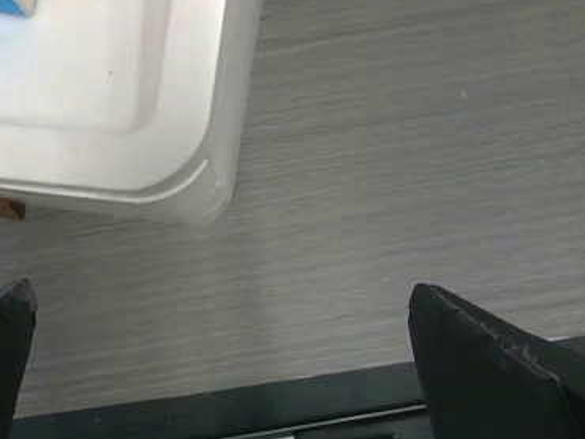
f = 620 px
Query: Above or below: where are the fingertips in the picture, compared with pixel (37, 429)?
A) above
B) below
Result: A
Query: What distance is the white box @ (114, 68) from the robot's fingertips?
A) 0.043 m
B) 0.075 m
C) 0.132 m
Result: B
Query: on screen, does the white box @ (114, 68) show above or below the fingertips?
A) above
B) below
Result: A
